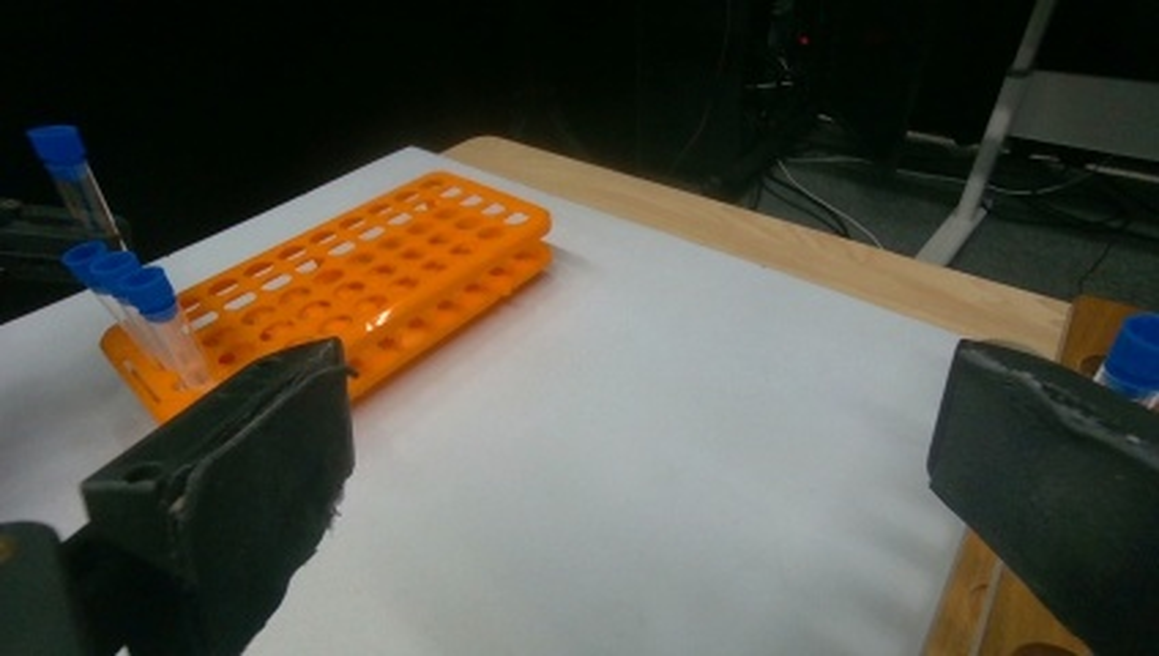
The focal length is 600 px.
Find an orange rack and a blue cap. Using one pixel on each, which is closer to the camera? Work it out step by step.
Orange rack: pixel (381, 280), depth ≈ 34.4 cm
Blue cap: pixel (1133, 359), depth ≈ 15.6 cm
Comparison: 15.6 < 34.4
Closer: blue cap
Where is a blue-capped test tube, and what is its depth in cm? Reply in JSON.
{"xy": [146, 285], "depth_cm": 23.4}
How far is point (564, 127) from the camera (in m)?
1.626
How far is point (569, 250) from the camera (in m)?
0.441
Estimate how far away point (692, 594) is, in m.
0.238
